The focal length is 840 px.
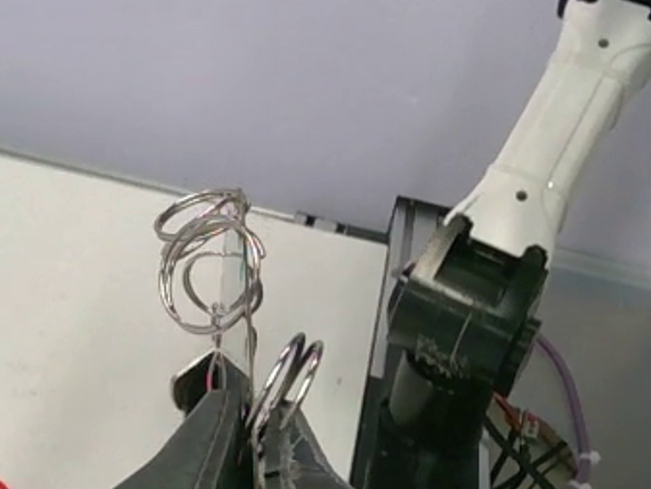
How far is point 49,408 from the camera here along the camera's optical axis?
20.27 inches

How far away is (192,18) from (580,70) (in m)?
0.389

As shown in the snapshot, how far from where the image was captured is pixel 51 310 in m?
0.595

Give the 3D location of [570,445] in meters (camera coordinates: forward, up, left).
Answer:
(0.581, -0.140, -0.171)

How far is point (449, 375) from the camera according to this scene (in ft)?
1.595

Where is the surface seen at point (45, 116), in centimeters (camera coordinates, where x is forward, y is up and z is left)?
(82.1, 12.4, 27.6)

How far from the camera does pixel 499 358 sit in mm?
454

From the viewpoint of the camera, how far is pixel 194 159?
81.9cm

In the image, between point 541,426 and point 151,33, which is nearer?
point 541,426

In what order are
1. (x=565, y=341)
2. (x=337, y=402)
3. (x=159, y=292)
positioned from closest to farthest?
(x=337, y=402), (x=159, y=292), (x=565, y=341)

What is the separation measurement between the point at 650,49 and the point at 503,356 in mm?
188

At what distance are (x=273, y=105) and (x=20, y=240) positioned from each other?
261mm

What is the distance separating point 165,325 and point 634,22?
0.362 m

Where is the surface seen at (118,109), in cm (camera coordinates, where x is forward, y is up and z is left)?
(80.4, 12.8, 19.8)

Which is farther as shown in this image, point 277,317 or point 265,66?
point 265,66

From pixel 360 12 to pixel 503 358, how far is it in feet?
1.249

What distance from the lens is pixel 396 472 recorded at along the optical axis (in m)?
0.514

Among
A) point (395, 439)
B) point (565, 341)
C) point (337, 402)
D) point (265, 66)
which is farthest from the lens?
point (265, 66)

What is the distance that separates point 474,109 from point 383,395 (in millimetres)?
297

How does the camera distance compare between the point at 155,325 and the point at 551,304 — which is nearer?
the point at 155,325

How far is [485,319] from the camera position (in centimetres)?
45.4

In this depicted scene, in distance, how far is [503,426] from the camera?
0.585 m

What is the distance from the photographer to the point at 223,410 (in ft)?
0.426
